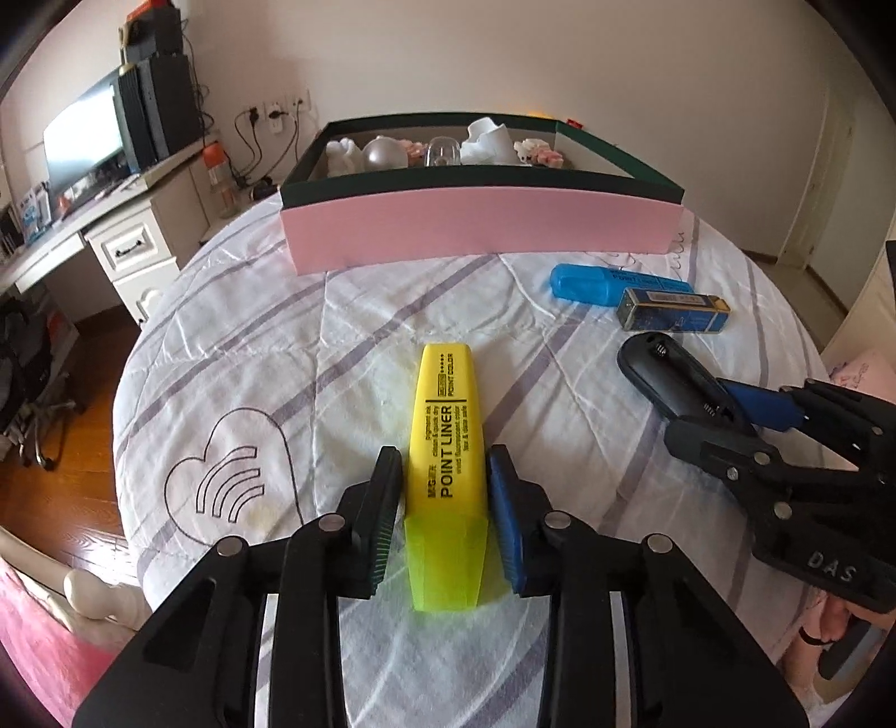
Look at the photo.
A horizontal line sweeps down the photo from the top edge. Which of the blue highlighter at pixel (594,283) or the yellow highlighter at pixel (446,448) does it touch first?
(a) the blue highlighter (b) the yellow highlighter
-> (a)
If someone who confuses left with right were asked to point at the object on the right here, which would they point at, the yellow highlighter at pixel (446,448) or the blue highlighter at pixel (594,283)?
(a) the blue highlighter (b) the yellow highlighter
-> (b)
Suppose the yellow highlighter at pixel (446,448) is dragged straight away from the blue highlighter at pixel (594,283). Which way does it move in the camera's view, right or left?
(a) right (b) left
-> (b)
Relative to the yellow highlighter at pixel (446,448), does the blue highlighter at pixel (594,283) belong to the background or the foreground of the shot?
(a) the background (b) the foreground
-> (a)
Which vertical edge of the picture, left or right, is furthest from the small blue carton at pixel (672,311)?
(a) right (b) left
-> (b)
